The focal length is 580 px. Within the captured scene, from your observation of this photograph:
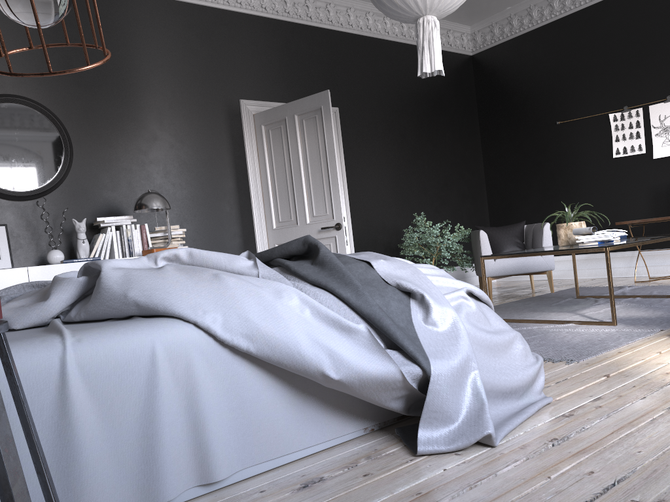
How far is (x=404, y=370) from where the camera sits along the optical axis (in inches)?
79.1

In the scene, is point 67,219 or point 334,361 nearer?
point 334,361

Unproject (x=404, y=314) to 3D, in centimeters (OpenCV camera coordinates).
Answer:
(26, 20, 223)

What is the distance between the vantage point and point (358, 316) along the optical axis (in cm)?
214

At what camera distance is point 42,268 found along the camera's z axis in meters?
4.52

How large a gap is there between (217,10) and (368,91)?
2.21m

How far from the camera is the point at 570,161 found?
25.9ft

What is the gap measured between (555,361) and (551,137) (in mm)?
5697

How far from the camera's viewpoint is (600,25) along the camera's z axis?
7.39 metres

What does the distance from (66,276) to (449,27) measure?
7748mm

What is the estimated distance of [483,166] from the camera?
355 inches

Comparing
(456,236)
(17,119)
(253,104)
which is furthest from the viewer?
(456,236)

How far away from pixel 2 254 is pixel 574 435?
464cm

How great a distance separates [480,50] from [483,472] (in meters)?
8.19

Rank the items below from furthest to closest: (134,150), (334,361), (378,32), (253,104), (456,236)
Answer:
(378,32) → (456,236) → (253,104) → (134,150) → (334,361)

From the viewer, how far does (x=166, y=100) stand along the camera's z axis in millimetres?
5905

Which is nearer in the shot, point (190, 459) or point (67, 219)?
point (190, 459)

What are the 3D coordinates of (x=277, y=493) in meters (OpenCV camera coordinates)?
(-0.18, 0.73, 1.82)

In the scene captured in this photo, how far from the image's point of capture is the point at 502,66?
8.57 meters

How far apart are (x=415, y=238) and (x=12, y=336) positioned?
585cm

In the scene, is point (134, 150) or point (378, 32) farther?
point (378, 32)

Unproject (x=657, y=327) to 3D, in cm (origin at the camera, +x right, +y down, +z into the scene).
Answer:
(212, 42, 381)

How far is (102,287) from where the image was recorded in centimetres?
196
